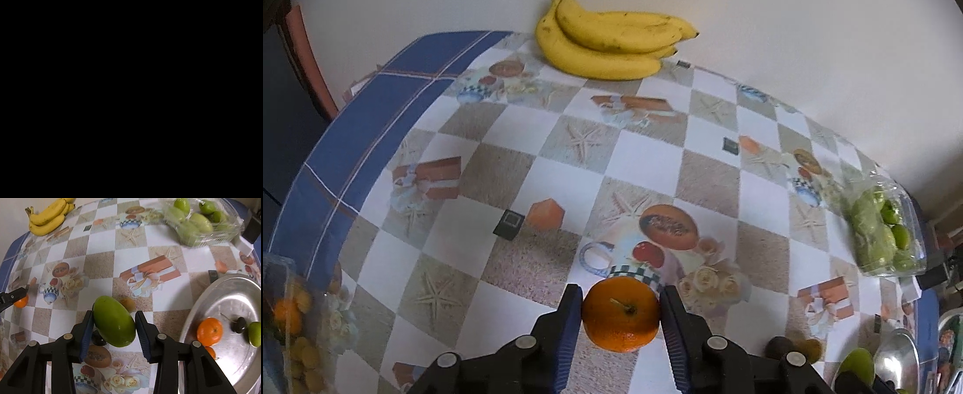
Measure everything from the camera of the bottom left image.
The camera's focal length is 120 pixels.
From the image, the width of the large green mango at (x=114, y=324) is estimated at 36 millimeters.
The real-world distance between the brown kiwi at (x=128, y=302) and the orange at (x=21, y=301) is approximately 188 millimeters.
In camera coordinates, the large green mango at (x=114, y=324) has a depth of 105 millimeters.
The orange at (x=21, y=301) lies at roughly 170 millimeters from the camera.
